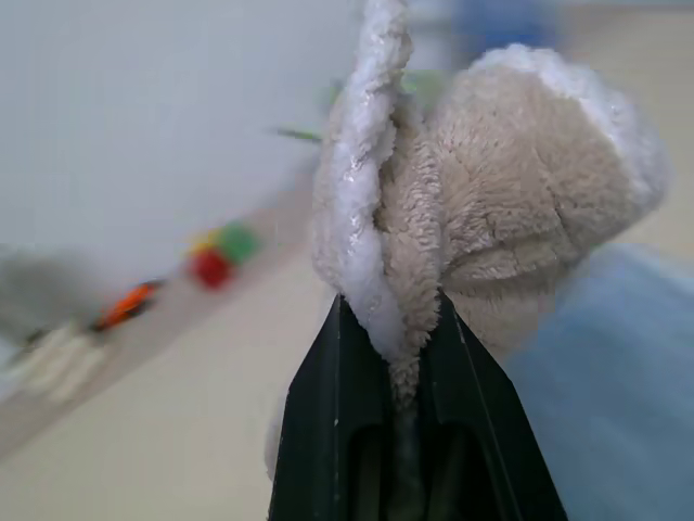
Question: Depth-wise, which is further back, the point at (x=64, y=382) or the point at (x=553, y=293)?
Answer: the point at (x=64, y=382)

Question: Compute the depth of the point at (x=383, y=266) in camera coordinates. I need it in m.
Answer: approximately 0.069m

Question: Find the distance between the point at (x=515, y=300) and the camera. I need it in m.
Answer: approximately 0.102m

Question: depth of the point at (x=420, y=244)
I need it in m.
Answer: approximately 0.072m

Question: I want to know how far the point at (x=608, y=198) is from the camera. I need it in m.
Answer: approximately 0.088m

